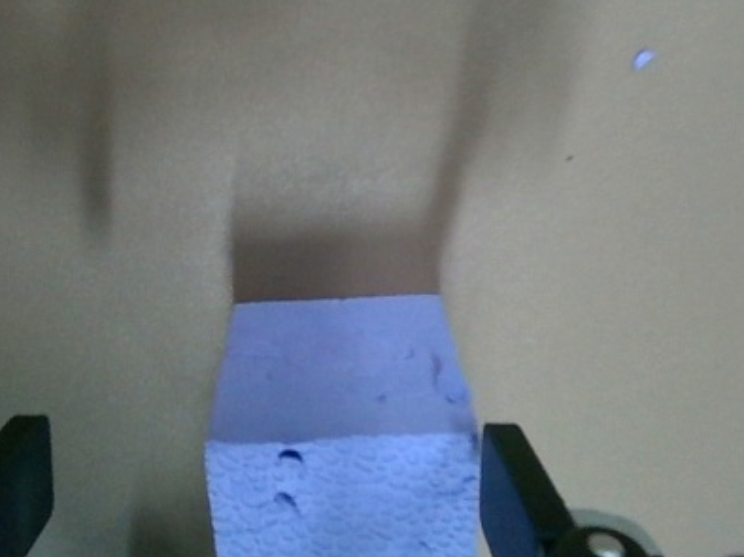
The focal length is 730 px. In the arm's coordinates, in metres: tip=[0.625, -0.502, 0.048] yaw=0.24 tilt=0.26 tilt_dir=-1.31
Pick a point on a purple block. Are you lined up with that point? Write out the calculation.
Purple block: pixel (342, 450)
Spot straight below the gripper: (267, 460)
Gap right in the picture: about 0.017 m
Gap up in the picture: about 0.012 m
Picture right, in the arm's axes = (cos(yaw), sin(yaw)) = (cos(0.24), sin(0.24)) = (0.971, 0.238)
Picture up, in the arm's axes = (-sin(yaw), cos(yaw)) = (-0.238, 0.971)
Move = gap right * picture right + gap up * picture up = 0.017 * (0.971, 0.238) + 0.012 * (-0.238, 0.971) = (0.014, 0.016) m
New position = tip + move = (0.625, -0.502) + (0.014, 0.016) = (0.639, -0.486) m
Length of the move = sqrt(0.014^2 + 0.016^2) = 0.021 m
Lined up (within 0.02 m)? 0.021 >= 0.02, so no
